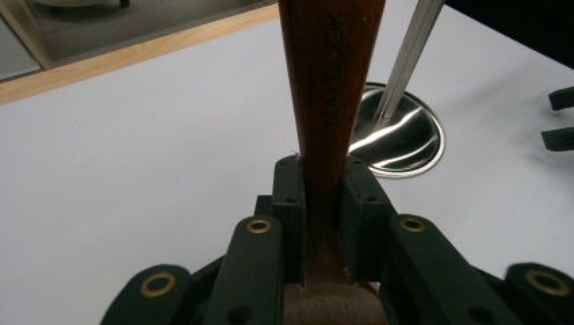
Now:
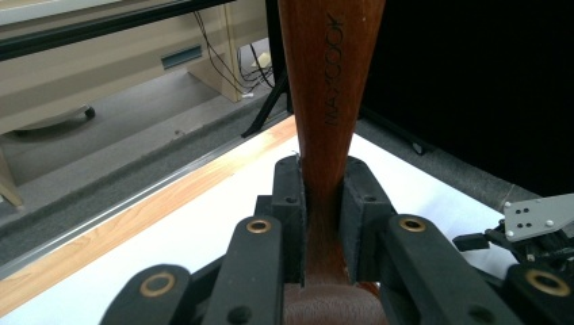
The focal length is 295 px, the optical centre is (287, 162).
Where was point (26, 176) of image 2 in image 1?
[61, 53]
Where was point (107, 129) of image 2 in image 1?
[141, 19]
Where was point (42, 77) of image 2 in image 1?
out of view
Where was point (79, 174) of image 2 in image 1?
hidden
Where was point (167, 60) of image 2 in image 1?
out of view
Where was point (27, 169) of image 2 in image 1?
[62, 46]
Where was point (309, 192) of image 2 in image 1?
on the gripper
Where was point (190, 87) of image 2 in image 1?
out of view
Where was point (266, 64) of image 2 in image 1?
out of view
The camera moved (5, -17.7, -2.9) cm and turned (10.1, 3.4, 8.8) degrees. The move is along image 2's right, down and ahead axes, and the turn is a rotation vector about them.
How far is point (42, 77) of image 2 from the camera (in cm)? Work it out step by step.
In image 1: out of view, so can't triangulate
Depth by eye: about 115.6 cm
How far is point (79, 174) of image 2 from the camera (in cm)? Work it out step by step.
In image 1: hidden, so can't triangulate
Depth by eye: about 146.7 cm
